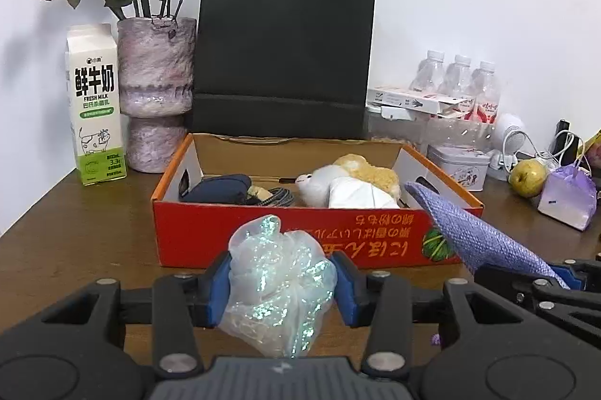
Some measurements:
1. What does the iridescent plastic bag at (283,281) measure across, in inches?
Something like 1.6 in.
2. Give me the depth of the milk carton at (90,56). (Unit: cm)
41.6 cm from the camera.
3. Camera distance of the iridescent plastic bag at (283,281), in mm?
About 130 mm.
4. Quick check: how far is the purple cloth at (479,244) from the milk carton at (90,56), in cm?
48.7 cm
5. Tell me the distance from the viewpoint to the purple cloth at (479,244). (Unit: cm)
17.3 cm.
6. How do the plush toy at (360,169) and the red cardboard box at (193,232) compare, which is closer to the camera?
The red cardboard box sits closer.
